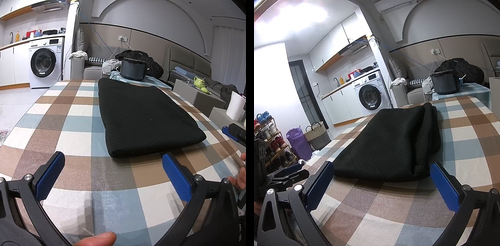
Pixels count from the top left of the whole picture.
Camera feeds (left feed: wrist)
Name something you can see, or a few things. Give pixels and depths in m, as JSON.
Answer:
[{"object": "tabletop", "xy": [71, 136], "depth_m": 0.237}, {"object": "dark round cooker", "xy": [132, 69], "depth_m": 1.193}, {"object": "folded black knitted garment", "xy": [143, 115], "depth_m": 0.319}]

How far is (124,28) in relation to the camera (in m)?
2.09

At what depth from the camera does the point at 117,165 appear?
0.664ft

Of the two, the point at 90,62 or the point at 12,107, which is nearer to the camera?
the point at 12,107

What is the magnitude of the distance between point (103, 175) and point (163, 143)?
13.5 cm

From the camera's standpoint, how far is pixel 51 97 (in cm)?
37.8

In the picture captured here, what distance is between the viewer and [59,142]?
0.21 meters

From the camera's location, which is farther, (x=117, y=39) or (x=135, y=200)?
(x=117, y=39)

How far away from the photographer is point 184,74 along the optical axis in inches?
91.15

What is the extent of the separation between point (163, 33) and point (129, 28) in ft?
3.11

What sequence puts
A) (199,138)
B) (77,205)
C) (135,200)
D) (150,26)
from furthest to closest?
(150,26) → (199,138) → (135,200) → (77,205)

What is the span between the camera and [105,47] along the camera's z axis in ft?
7.15

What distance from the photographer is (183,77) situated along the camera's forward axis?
2.29 m

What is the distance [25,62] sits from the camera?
1465 mm

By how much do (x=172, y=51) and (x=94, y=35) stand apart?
2.05m

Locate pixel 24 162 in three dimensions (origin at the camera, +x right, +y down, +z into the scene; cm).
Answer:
(-17.7, 7.6, 14.6)

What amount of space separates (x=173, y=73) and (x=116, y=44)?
1.57 meters

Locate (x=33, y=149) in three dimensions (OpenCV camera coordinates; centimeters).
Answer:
(-17.8, 5.6, 17.7)
